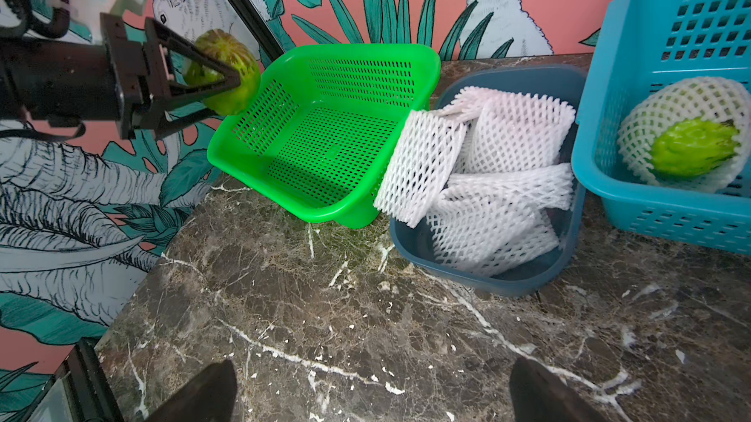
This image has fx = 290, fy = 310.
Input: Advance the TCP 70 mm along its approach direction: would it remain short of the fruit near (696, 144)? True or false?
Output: true
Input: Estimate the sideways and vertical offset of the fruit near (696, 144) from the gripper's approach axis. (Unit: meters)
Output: 0.249 m right, then 0.036 m up
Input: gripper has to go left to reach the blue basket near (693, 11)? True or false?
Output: false
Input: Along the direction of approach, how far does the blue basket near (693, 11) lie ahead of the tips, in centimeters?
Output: ~26.7 cm
